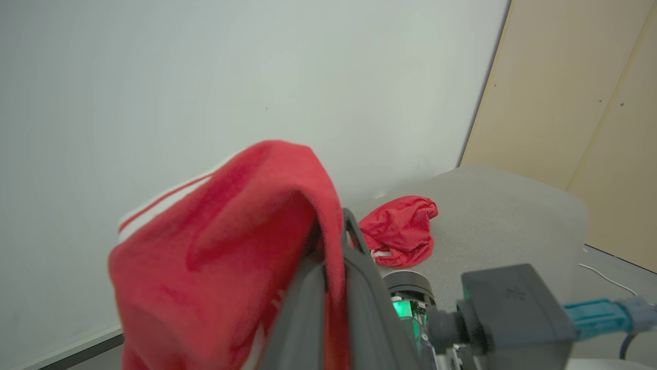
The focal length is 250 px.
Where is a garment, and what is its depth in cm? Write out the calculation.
Location: (395, 227)
Edge pixels: (391, 200), (418, 263)
Span in pixels = sqrt((418 - 391)^2 + (263 - 200)^2) = 69 px
Actual span ≈ 16.1 cm
Distance = focal length * actual span / span in pixels = 250 * 16.1 / 69 = 58.3 cm
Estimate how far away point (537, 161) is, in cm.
131.3
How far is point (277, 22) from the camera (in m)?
0.62
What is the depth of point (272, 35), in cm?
62.2
